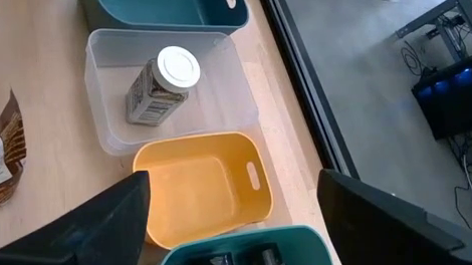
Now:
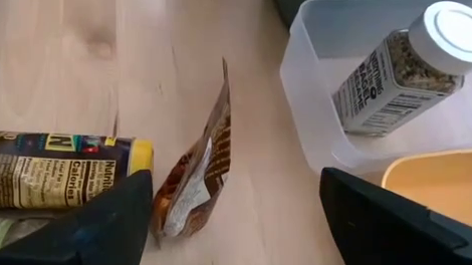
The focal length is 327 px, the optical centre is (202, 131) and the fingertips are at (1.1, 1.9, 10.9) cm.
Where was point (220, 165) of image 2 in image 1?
[17, 153]
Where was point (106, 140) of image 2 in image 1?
out of view
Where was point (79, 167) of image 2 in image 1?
out of view
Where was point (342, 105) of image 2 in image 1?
[128, 104]
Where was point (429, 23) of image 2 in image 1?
[160, 62]
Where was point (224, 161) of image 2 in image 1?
[21, 150]
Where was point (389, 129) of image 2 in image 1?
[159, 121]
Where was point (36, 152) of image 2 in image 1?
out of view
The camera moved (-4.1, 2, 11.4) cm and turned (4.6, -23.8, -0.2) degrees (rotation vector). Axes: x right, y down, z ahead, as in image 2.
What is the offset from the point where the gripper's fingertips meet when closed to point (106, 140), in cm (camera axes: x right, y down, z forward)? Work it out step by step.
In image 1: out of view, so can't triangulate
Estimated depth ≈ 20.1 cm
Right of the camera = (x - centre x) · depth / focal length = (106 - 202) · 20.1 / 327 = -5.9 cm
Down from the camera = (y - centre y) · depth / focal length = (140 - 131) · 20.1 / 327 = 0.6 cm
From the fingertips = (right, down, depth) - fingertips = (-5.9, 0.6, 20.1) - (1.1, 1.9, 10.9) = (-7.0, -1.3, 9.2) cm
Between the fingers? no
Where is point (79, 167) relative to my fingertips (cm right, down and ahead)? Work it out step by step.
In image 1: out of view, so can't triangulate
Estimated depth ≈ 18.9 cm
Right of the camera = (x - centre x) · depth / focal length = (79 - 202) · 18.9 / 327 = -7.1 cm
Down from the camera = (y - centre y) · depth / focal length = (167 - 131) · 18.9 / 327 = 2.1 cm
From the fingertips = (right, down, depth) - fingertips = (-7.1, 2.1, 18.9) - (1.1, 1.9, 10.9) = (-8.2, 0.2, 8.0) cm
Between the fingers? no
